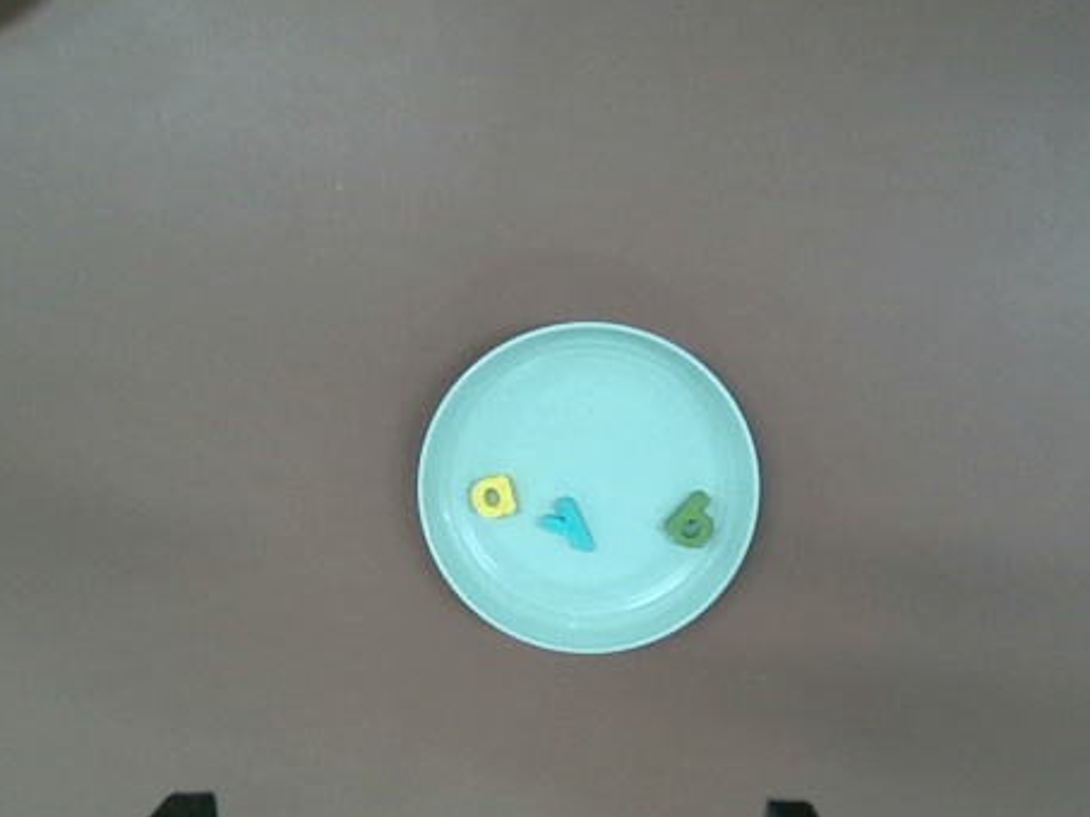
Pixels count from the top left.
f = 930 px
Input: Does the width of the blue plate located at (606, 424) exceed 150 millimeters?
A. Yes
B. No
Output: A
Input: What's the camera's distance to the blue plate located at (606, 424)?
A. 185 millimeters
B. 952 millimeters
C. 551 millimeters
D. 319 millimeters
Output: C
